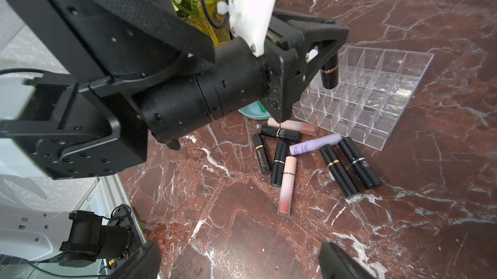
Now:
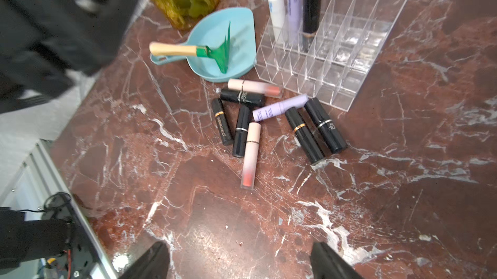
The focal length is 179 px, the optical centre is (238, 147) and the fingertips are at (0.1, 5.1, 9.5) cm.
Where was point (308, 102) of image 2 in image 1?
[342, 141]
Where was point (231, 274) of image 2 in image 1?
out of view
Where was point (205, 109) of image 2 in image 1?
[247, 142]
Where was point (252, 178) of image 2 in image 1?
[288, 206]
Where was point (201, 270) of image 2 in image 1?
out of view
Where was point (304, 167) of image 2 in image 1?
[339, 200]
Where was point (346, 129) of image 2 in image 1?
[380, 167]
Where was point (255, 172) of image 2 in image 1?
[291, 201]
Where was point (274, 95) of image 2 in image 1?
[309, 133]
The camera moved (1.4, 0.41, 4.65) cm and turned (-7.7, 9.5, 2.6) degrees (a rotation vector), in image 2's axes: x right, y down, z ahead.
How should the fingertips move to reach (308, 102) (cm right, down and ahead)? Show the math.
In image 1: (342, 141)
Lens distortion: small, but non-square pixels can throw off triangulation
Depth by eye ≈ 24.7 cm
Right of the camera ≈ 9.8 cm
Down from the camera ≈ -5.8 cm
Offset = (right, down, depth) − fingertips = (9.8, -5.8, 24.7) − (0.1, 5.1, 9.5) = (9.7, -10.9, 15.2) cm
Between the fingers? no
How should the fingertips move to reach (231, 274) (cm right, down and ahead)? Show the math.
In image 1: out of view, so can't triangulate
Depth by eye ≈ 24.1 cm
Right of the camera ≈ -1.0 cm
Down from the camera ≈ 16.1 cm
Offset = (right, down, depth) − fingertips = (-1.0, 16.1, 24.1) − (0.1, 5.1, 9.5) = (-1.1, 11.0, 14.6) cm
Between the fingers? no
